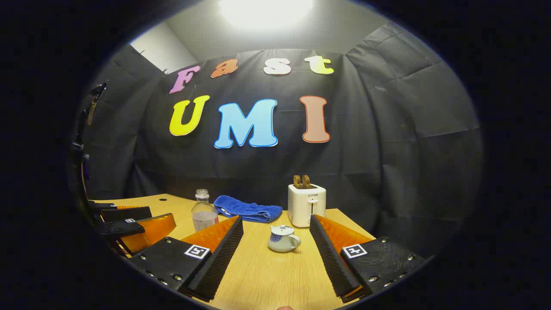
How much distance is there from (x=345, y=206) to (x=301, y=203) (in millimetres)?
364

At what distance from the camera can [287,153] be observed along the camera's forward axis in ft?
2.263

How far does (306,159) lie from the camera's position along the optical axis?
693mm

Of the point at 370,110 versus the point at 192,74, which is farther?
the point at 192,74

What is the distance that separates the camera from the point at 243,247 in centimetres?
29.8

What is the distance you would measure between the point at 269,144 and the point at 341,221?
0.521 m

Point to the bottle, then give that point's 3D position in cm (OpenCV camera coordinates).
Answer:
[203, 215], at (-14.5, 13.0, 22.9)

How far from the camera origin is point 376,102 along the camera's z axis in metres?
0.584

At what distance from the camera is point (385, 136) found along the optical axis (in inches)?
21.58

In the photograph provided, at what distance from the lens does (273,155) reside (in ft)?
2.263

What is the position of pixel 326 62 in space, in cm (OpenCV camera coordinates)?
(40.4, -87.1, 77.4)

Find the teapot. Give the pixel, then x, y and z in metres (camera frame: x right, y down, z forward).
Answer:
(282, 239), at (0.017, 0.224, 0.284)

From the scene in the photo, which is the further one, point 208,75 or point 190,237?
point 208,75

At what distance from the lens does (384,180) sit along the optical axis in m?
0.528

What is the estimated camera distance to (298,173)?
0.688m

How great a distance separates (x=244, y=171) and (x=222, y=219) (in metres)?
0.300

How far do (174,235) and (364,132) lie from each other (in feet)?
3.322

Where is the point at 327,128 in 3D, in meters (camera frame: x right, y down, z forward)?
(0.288, -0.189, 0.708)
